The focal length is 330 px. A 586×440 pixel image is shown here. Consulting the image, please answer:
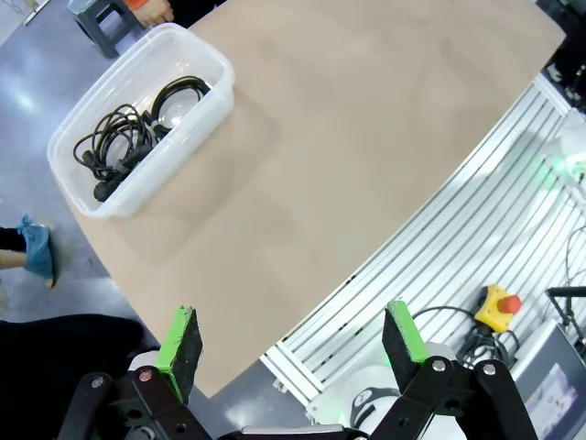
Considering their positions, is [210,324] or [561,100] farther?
[561,100]

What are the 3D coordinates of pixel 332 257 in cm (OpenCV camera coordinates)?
(6.6, 4.9, 52.7)

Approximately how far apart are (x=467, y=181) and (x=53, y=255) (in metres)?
1.95

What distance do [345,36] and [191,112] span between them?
13.87 inches

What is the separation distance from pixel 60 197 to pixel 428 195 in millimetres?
1870

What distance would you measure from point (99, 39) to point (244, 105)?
64.17 inches

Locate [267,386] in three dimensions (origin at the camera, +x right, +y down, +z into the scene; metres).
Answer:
(-0.104, 0.706, 1.354)

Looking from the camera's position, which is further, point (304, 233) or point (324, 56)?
point (324, 56)

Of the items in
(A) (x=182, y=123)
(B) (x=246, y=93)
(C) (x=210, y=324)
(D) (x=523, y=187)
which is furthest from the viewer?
(D) (x=523, y=187)

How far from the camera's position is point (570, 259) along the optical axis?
622 millimetres

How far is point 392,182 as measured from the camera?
21.07 inches

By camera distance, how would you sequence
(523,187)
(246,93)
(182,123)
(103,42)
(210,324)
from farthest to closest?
(103,42) → (523,187) → (246,93) → (210,324) → (182,123)

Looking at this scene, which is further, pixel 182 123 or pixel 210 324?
pixel 210 324

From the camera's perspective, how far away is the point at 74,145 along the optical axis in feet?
1.69

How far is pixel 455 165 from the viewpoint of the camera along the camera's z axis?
0.53 metres

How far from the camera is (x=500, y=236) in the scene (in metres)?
0.65

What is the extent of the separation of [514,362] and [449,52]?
692 millimetres

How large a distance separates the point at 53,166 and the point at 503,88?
0.87m

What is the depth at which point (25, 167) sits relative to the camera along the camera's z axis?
164.1 centimetres

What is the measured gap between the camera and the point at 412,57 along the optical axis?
0.56 meters

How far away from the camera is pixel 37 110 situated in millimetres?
1702

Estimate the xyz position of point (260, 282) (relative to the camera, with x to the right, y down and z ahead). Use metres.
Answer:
(-0.050, 0.091, 0.529)

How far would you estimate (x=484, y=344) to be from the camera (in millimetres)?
591
